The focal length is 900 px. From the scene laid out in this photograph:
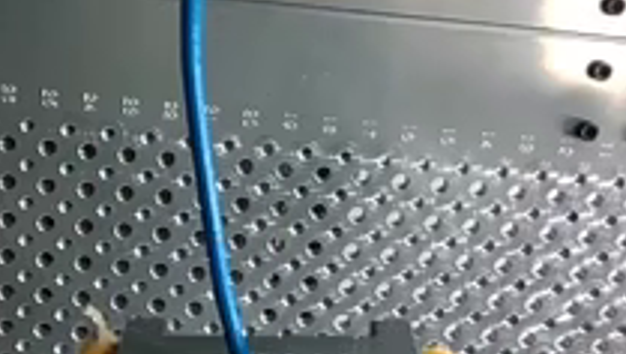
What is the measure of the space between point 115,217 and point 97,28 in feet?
0.311

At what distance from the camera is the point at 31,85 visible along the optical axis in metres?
0.439

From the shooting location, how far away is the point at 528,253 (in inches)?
18.86

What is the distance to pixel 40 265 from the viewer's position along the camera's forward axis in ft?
1.519

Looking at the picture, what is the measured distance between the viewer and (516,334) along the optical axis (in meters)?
0.489

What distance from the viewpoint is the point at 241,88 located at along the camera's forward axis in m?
0.447

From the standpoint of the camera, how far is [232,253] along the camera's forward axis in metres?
0.466

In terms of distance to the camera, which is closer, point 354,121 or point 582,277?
point 354,121

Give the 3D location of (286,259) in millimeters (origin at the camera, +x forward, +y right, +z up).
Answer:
(470, -14, -43)

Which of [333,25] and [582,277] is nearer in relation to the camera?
[333,25]

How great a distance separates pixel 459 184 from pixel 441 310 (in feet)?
0.229

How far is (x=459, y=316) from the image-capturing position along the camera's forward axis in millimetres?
484

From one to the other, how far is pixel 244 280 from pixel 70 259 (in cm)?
9.2

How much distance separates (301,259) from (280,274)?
0.045ft

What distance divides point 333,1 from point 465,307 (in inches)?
6.87

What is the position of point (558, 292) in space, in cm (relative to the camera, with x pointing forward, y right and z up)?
(48.6, 13.0, -6.2)

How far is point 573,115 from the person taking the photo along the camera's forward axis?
1.512 ft

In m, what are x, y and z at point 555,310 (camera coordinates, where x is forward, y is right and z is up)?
(0.486, 0.129, -0.071)

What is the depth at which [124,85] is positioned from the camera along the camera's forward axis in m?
0.442

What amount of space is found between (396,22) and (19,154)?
19.8 centimetres

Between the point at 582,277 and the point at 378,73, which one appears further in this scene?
the point at 582,277
